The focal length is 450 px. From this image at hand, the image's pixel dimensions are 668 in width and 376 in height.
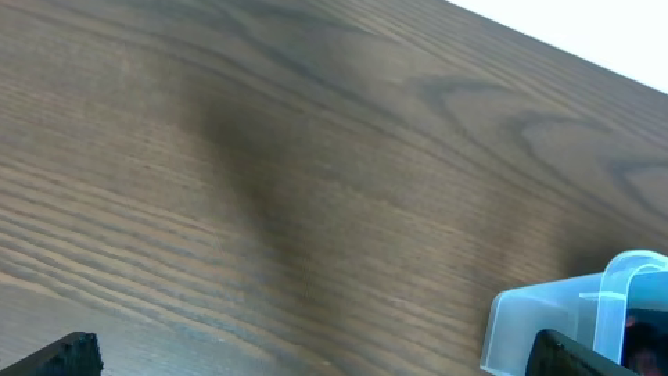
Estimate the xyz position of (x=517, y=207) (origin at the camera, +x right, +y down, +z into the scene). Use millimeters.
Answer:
(160, 17, 405)

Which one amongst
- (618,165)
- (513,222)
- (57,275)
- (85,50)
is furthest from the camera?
(618,165)

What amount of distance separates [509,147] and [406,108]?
0.334 feet

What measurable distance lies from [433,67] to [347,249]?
18.6 centimetres

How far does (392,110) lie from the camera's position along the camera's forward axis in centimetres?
39.5

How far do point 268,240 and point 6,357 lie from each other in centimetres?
19.0

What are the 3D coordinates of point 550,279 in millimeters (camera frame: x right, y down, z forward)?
(186, 79, 397)

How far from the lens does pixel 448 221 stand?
15.12 inches

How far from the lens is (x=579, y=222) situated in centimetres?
41.7

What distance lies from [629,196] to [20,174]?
519mm

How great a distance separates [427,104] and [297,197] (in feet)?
0.48

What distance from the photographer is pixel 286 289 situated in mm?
336

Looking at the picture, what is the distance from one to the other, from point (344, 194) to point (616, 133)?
0.28 metres

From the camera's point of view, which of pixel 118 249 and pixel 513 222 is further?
pixel 513 222

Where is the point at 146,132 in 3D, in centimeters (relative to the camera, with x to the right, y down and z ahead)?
(-14.3, -4.2, 33.5)

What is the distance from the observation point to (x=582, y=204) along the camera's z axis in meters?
0.42

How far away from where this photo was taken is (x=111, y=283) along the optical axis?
0.30 metres

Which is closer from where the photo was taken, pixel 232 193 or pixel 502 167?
pixel 232 193

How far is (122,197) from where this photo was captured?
0.32 metres

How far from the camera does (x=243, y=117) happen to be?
358mm

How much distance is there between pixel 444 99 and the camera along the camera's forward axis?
1.348 ft

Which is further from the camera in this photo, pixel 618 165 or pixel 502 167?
pixel 618 165

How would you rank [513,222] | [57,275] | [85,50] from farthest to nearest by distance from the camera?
[513,222] → [85,50] → [57,275]
